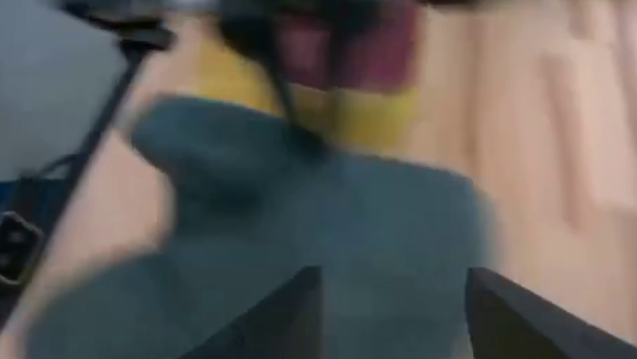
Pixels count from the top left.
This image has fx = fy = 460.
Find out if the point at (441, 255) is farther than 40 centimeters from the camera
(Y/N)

N

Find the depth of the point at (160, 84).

47.3 centimeters

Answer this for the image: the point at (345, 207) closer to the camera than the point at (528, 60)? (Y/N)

Y

